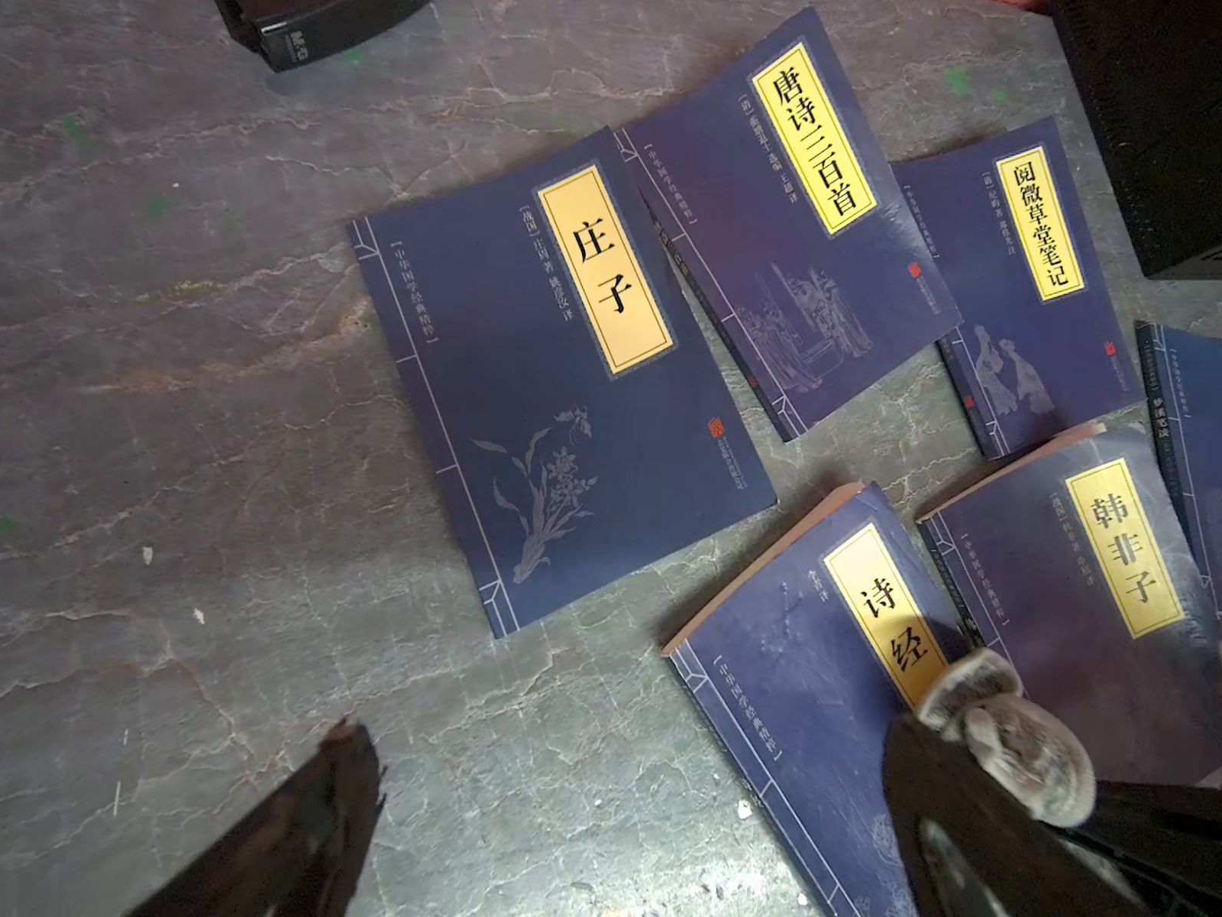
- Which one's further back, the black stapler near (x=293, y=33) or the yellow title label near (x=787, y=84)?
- the yellow title label
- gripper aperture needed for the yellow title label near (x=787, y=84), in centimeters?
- 3.2 centimeters
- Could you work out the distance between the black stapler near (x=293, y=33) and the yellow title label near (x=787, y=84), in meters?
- 0.248 meters
